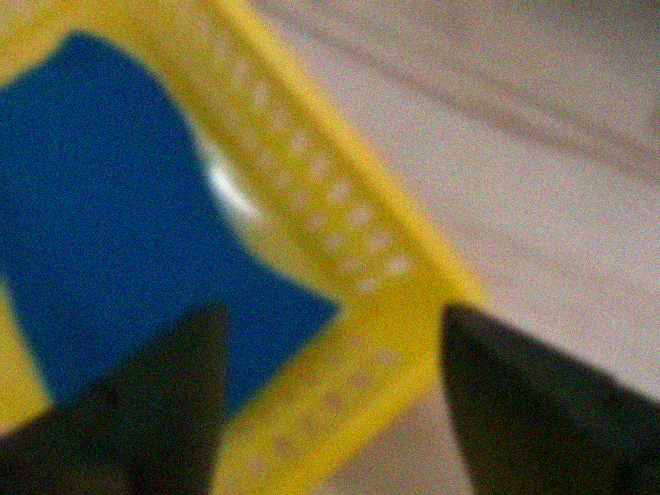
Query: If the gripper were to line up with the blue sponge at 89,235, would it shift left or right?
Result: Left.
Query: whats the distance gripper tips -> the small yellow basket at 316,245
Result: 6.2cm.
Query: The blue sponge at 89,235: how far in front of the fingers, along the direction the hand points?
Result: 6.4cm.
